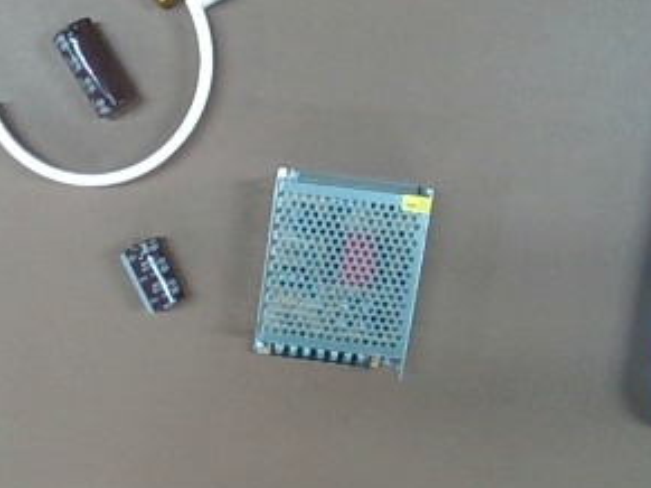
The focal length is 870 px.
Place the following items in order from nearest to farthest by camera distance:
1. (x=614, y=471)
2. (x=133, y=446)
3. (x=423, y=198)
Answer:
(x=423, y=198)
(x=133, y=446)
(x=614, y=471)

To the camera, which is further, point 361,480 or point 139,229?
point 361,480

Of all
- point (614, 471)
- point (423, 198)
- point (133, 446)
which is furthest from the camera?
point (614, 471)

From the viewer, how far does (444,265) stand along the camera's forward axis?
24.66 inches

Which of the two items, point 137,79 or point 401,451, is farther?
point 401,451

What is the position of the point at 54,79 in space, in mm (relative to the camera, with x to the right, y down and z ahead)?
(-185, -113, 577)

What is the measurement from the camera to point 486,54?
609mm

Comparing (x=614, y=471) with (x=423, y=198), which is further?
(x=614, y=471)

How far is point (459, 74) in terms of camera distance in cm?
60.9

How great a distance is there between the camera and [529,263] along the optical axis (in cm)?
63.3

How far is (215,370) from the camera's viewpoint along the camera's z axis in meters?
0.618

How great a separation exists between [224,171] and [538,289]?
0.768ft

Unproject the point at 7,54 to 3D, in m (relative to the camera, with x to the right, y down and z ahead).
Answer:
(-0.217, -0.130, 0.571)

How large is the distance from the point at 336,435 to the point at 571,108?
0.911 feet

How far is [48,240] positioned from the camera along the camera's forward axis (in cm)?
59.1

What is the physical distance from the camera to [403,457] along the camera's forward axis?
643 millimetres

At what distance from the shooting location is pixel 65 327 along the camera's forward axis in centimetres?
60.1

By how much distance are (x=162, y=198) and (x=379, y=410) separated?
0.716 ft

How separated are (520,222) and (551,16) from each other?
0.138 m

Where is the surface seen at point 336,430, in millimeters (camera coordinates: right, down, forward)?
(6, 136, 635)

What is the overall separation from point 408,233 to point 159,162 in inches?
6.69

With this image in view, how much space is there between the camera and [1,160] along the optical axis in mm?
580

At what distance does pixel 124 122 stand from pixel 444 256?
0.241 meters
